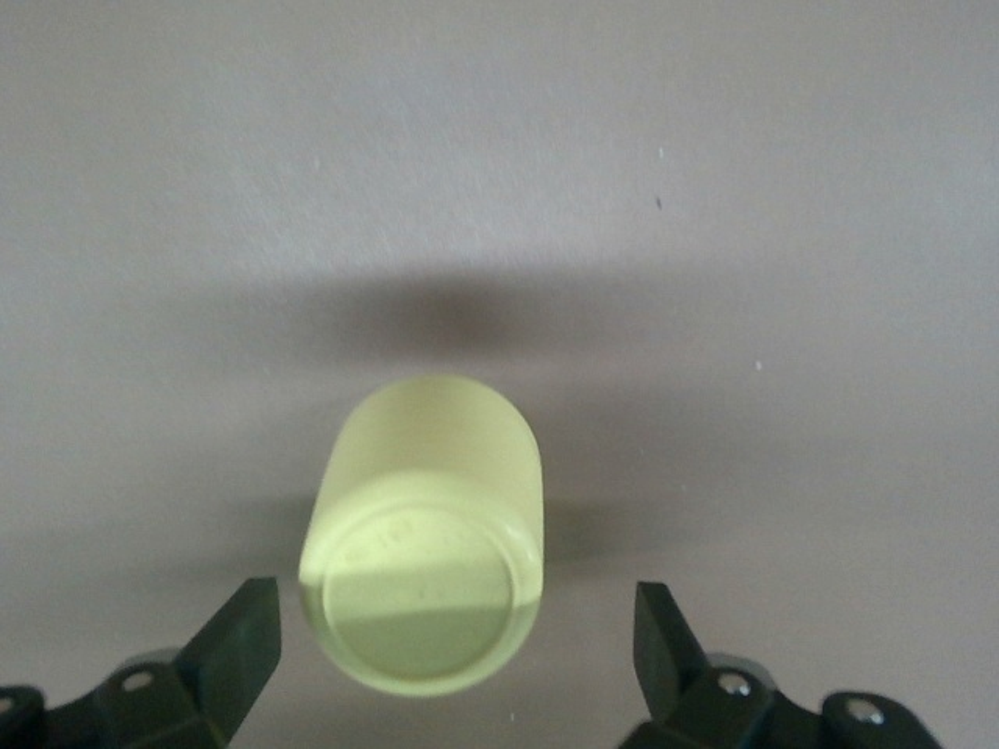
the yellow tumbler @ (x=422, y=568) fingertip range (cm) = 3.4
